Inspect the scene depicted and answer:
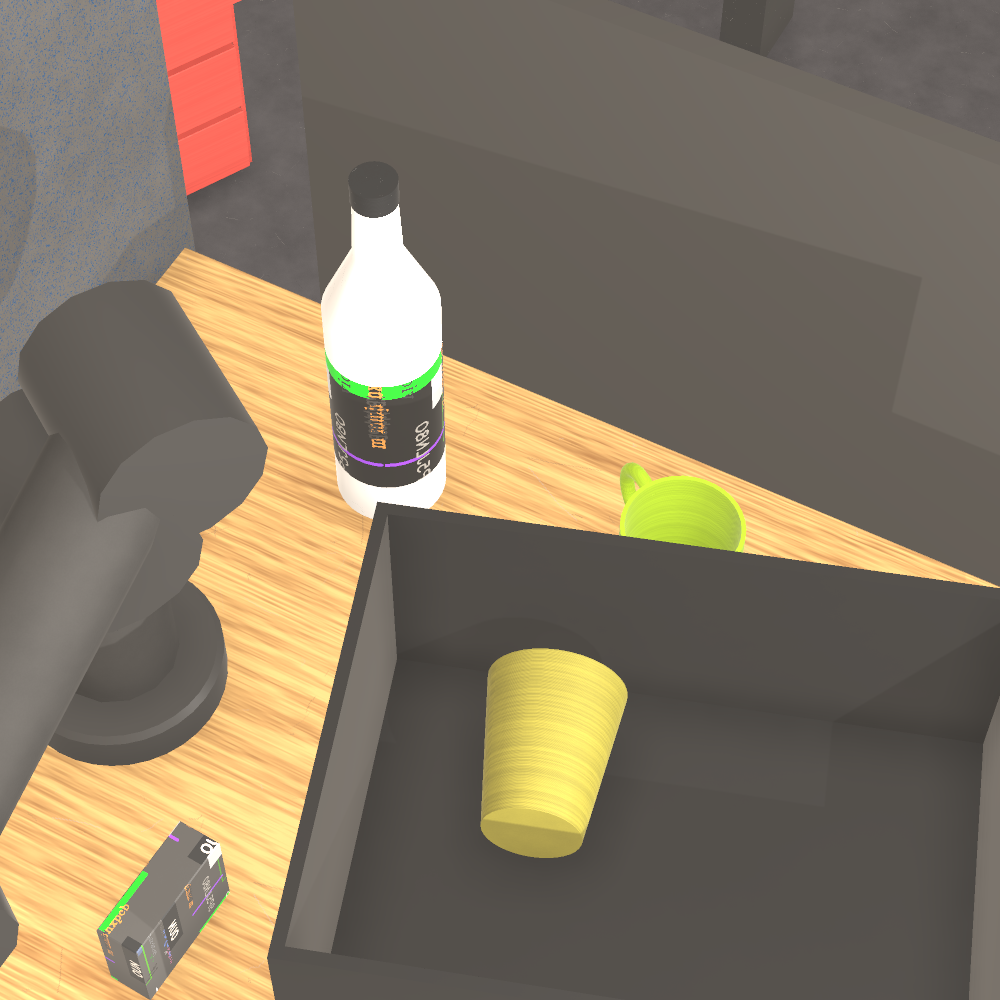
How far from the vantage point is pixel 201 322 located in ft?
5.647

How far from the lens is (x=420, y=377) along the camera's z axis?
4.932ft

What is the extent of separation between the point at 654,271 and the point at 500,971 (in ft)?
2.090

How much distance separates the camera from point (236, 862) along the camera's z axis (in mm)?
1471

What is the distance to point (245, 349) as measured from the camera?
170.7 cm

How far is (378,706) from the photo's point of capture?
1494 millimetres

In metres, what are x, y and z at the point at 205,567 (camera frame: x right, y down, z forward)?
(-0.200, 0.046, 1.598)

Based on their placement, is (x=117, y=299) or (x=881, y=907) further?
(x=881, y=907)

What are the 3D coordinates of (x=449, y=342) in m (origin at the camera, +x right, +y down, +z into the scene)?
(-0.044, -0.137, 2.056)

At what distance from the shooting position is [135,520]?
132.2 cm

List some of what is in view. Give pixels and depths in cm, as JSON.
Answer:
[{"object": "cup", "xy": [546, 748], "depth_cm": 142.2}, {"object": "box", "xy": [164, 910], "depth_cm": 137.8}]

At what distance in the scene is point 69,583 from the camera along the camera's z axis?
4.292 feet

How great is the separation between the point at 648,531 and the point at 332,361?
24.8 centimetres

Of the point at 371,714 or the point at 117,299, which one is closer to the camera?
the point at 117,299

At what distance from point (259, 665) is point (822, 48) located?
168.7cm

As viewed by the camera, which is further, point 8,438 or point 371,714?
point 371,714

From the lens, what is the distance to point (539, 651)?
1454mm

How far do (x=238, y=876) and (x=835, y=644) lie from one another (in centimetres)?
39.7
